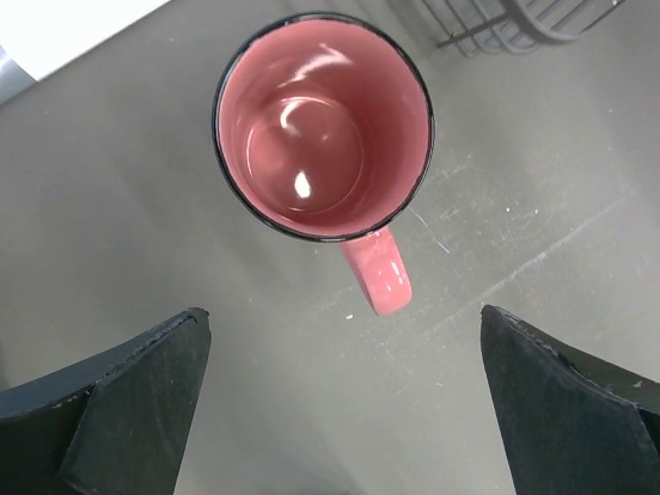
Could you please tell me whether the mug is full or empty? It is empty.
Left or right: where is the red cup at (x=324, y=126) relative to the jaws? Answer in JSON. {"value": "left"}
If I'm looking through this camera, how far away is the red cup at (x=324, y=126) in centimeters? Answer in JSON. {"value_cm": 28.8}
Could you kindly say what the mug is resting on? The mug is resting on a grey, scuffed surface.
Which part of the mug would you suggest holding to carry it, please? Please hold it by the handle.
